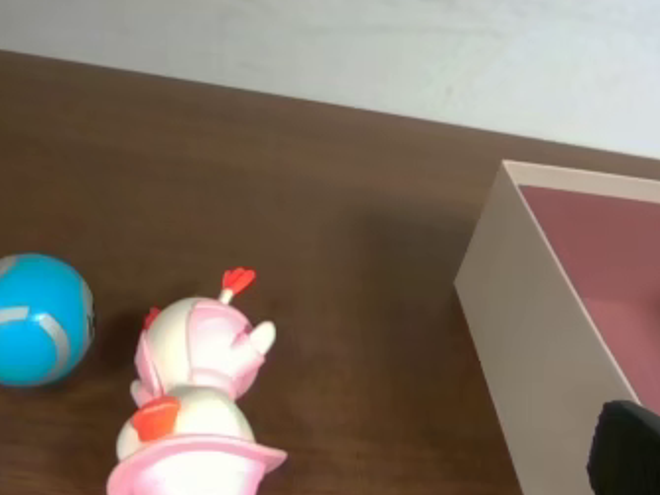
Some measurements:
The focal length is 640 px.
Which is further off, the spot at pixel (404, 279) or the spot at pixel (95, 40)? spot at pixel (95, 40)
What's the z-distance of the spot at pixel (509, 107) from the camera (cm)? Digits only. 62.9
Next: the spot at pixel (422, 225) or the spot at pixel (534, 434), which is closer to the camera? spot at pixel (534, 434)
From the camera, how far is the spot at pixel (292, 204) (cm)? Digits only. 46.3
Give me the depth of the spot at pixel (440, 419). Answer in cm. Digits only. 33.0
Estimate, in the real 3D scene, the distance from the spot at pixel (404, 279) to the spot at pixel (95, 40). Answer in cm. Digits only. 38.4
